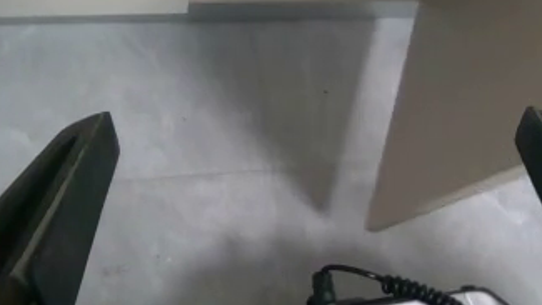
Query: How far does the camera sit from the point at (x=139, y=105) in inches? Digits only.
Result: 32.0
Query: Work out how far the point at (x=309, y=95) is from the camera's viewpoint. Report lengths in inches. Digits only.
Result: 34.8
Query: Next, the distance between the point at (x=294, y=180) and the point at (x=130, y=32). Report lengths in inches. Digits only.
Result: 13.3
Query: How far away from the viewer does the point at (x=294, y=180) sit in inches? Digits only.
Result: 32.8
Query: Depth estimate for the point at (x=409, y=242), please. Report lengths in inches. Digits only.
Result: 33.1
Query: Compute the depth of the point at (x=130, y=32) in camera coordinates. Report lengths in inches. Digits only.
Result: 33.2
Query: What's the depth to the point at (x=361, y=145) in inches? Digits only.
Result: 34.5
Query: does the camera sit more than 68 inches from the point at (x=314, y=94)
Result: No
